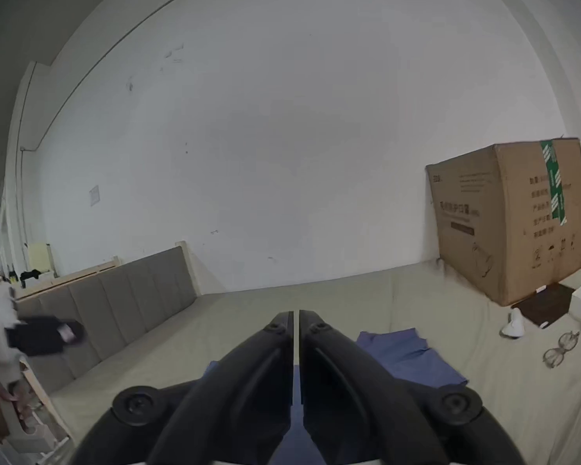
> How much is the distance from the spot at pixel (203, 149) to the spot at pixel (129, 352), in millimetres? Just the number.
1180
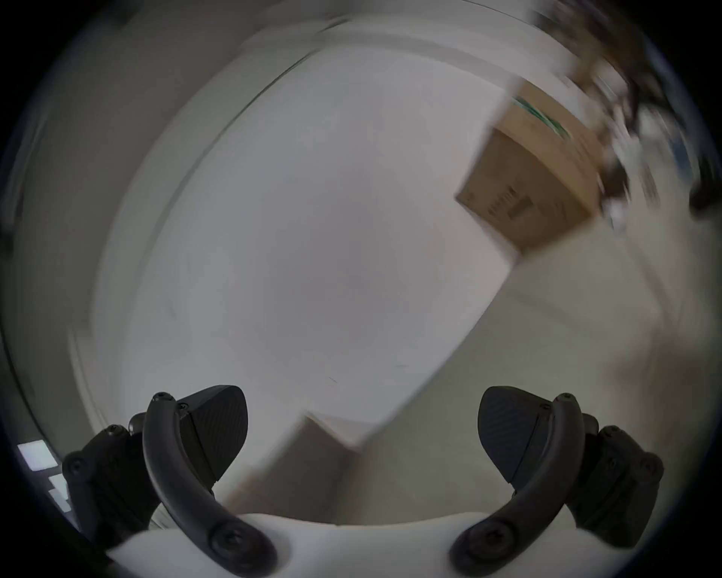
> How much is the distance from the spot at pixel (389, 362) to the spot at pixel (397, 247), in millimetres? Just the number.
620
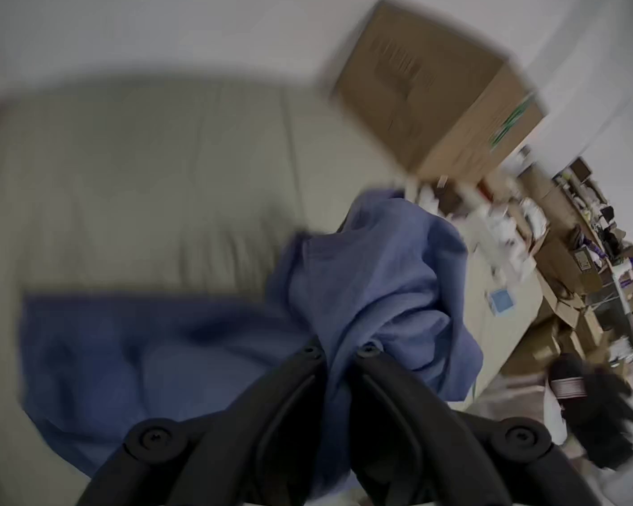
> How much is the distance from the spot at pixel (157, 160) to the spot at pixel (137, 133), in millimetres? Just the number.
117
